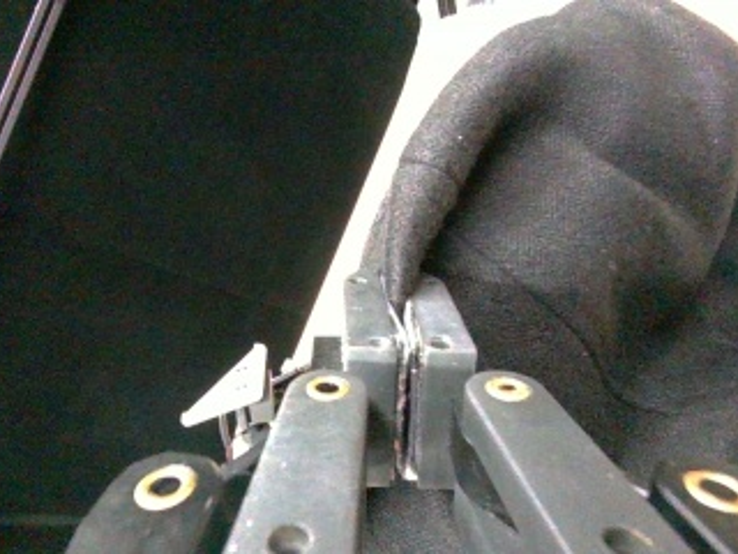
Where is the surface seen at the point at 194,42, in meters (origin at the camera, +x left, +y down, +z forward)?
(0.377, -0.507, 1.061)

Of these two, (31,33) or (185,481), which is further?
(31,33)

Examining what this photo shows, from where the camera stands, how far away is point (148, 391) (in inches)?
48.45

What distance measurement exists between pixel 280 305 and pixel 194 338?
23.6 cm

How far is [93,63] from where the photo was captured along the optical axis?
974mm

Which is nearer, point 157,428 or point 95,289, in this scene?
point 95,289

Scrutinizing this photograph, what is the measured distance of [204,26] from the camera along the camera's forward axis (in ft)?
3.48

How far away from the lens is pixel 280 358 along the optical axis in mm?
1397

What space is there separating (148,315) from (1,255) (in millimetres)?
326

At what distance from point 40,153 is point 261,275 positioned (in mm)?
558

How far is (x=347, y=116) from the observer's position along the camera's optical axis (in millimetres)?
1292

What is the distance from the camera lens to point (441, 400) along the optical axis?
0.08m

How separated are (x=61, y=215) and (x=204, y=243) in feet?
1.01

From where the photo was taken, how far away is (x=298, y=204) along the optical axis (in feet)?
4.24

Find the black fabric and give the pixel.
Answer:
(605, 208)

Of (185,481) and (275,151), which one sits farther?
(275,151)

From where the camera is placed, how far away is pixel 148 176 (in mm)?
1089

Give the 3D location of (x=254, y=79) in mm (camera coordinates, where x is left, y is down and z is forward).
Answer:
(266, -458, 1148)
